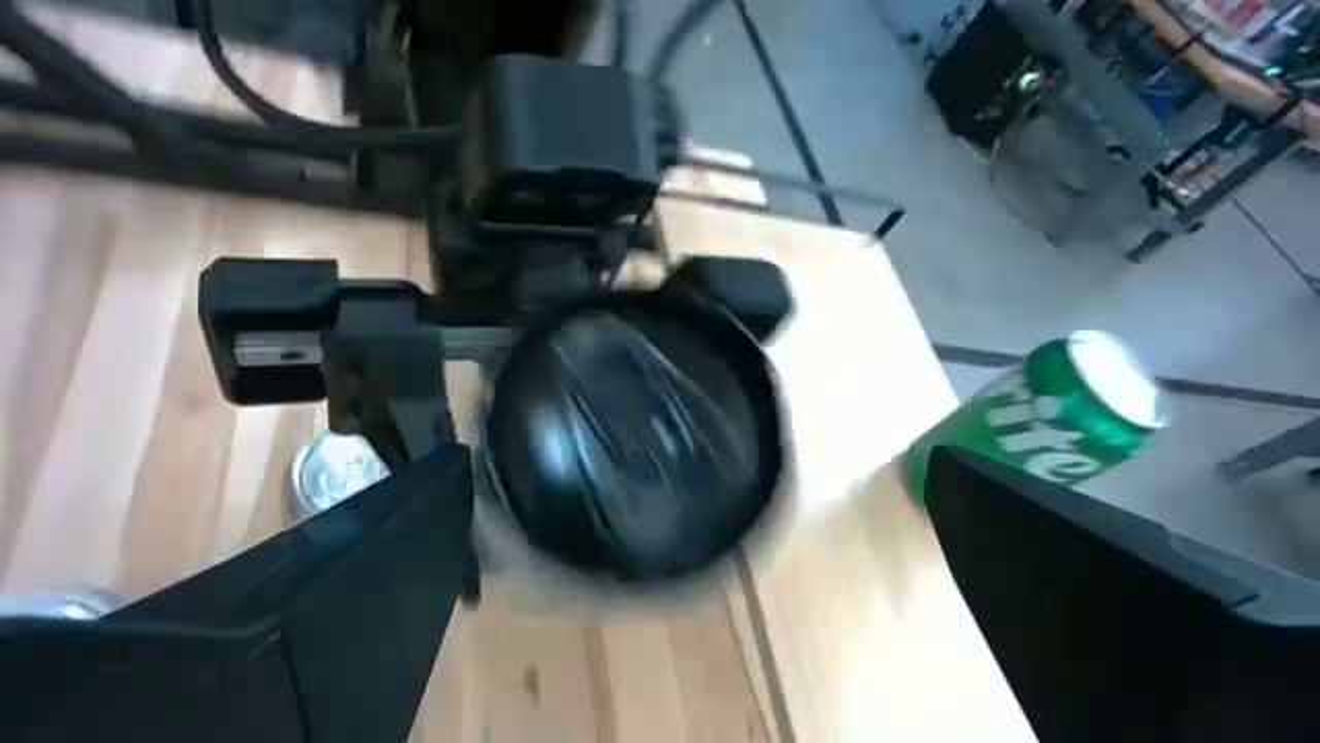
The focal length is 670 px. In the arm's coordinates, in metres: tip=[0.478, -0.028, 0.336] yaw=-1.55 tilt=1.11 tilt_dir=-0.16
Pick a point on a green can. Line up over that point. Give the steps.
Green can: at (1065, 415)
Where the gripper would land: (712, 487)
Offset right in the picture ≈ 0.216 m
Offset up in the picture ≈ 0.124 m
Picture right, in the arm's axes = (cos(yaw), sin(yaw)) = (cos(-1.55), sin(-1.55)) = (0.021, -1.000)
Picture up, in the arm's axes = (-sin(yaw), cos(yaw)) = (1.000, 0.021)
Move = offset right × picture right + offset up × picture up = 0.216 × (0.021, -1.000) + 0.124 × (1.000, 0.021) = (0.129, -0.213) m
Goal = tip + move = (0.478, -0.028) + (0.129, -0.213) = (0.607, -0.241) m
Distance to move = √(0.129² + (-0.213)²) = 0.249 m
Already lined up (within 0.02 m)? 0.249 ≥ 0.02, so no
